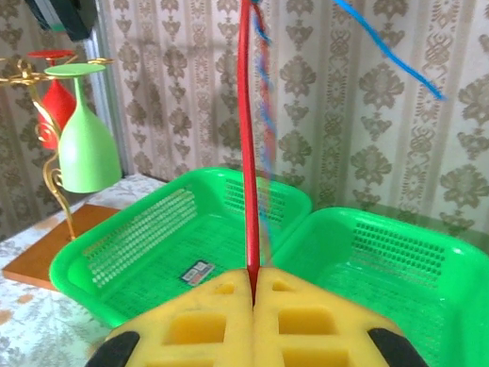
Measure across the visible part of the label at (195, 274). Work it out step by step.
Real size: about 4.6 cm
Edges: (187, 282), (207, 263)
Size in pixels = sqrt((207 - 187)^2 + (282 - 263)^2) = 28 px
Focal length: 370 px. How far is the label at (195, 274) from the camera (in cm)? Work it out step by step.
Distance = focal length * real size / size in pixels = 370 * 4.6 / 28 = 60.8 cm
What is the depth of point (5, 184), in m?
0.756
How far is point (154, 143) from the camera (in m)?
0.903
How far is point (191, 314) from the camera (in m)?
0.071
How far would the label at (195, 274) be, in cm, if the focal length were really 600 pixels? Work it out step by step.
Distance = focal length * real size / size in pixels = 600 * 4.6 / 28 = 98.6 cm
